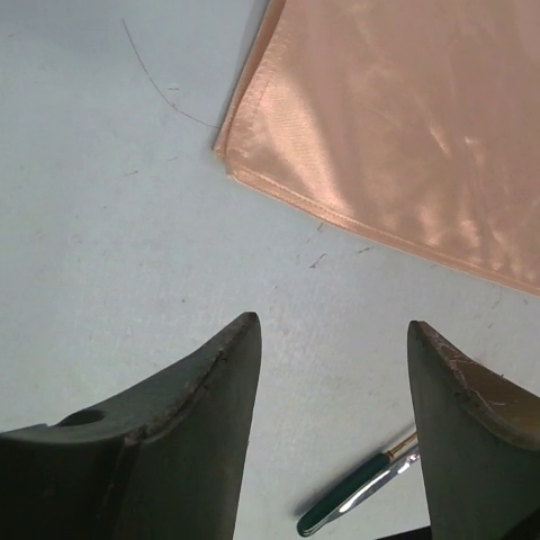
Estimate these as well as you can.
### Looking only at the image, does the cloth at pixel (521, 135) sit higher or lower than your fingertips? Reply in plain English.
In the image, the cloth at pixel (521, 135) appears higher than the fingertips.

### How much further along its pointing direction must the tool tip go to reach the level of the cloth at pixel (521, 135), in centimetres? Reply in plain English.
The forward distance from the fingertips along the approach axis to the cloth is 18.0 centimeters.

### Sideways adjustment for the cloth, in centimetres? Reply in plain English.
Laterally, the cloth lies away from the gripper tips by 12.0 centimeters to the right.

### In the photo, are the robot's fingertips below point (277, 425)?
No.

